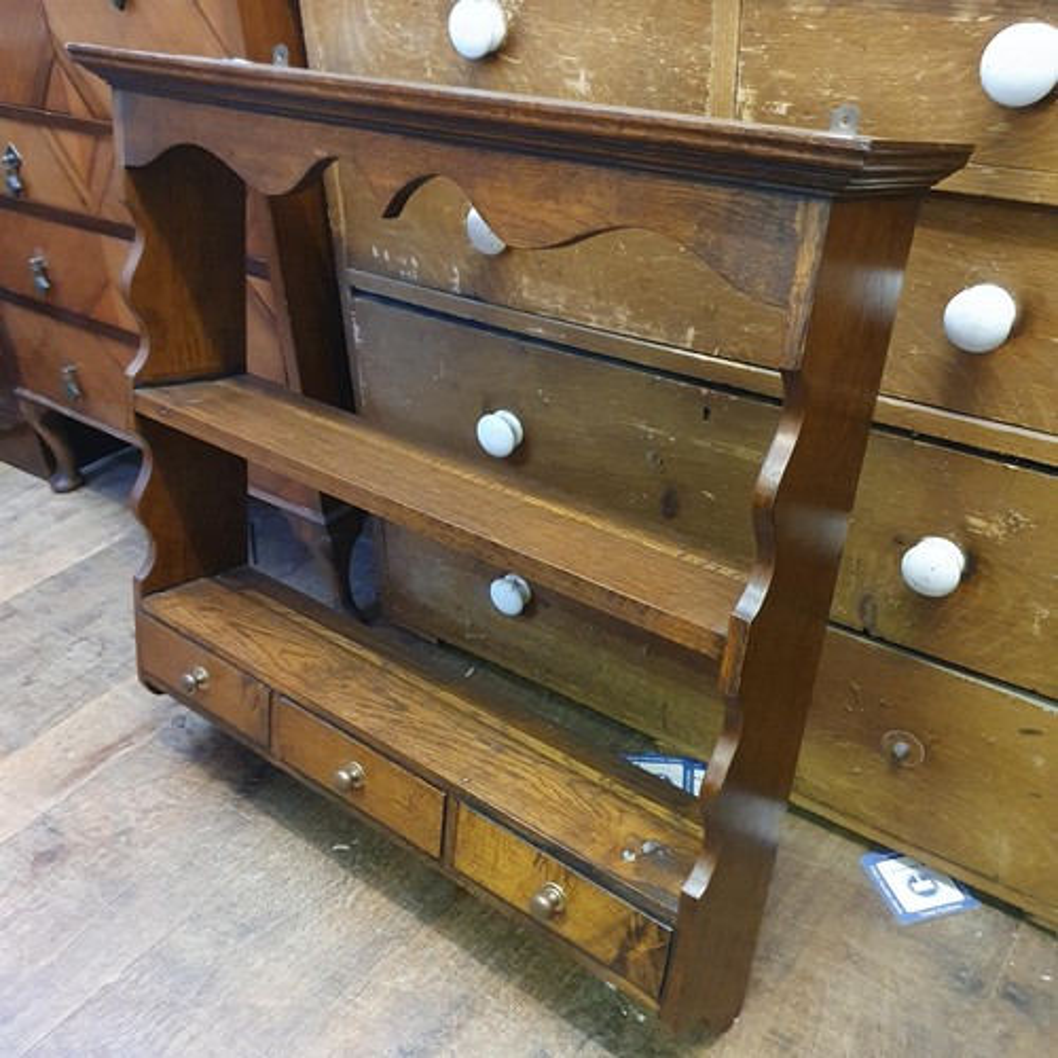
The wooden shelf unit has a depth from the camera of 1.54 meters.
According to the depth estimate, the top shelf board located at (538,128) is 1.36 meters from the camera.
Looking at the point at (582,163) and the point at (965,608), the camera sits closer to the point at (582,163).
